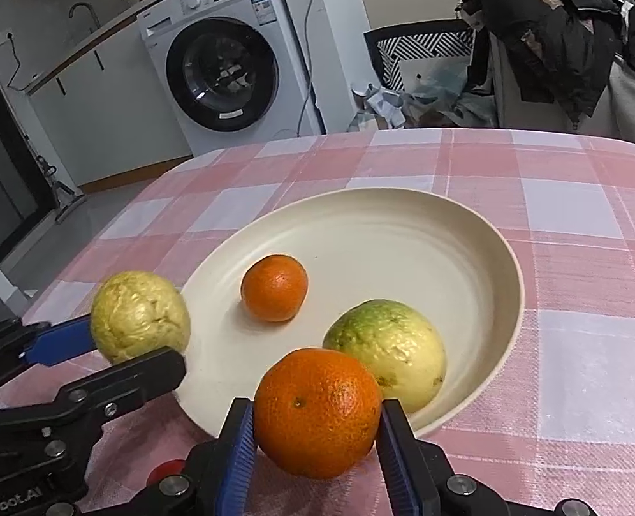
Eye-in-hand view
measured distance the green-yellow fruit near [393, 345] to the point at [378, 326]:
0.9 cm
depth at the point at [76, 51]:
170.5 cm
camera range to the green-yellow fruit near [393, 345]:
13.6 cm
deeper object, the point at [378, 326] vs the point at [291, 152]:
the point at [291, 152]
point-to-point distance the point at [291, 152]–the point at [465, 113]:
123.8 cm
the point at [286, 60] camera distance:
145.5 cm
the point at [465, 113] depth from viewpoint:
141.2 cm
